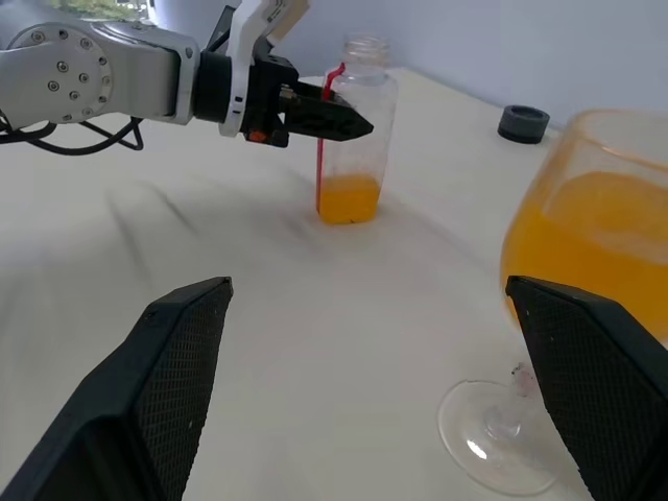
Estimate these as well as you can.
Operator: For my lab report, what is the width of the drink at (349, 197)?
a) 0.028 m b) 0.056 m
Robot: b)
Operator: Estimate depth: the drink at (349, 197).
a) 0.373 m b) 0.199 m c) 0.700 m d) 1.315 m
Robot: a)
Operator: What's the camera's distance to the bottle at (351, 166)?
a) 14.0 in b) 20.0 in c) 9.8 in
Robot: a)
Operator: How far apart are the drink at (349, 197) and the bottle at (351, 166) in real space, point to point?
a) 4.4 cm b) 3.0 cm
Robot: b)
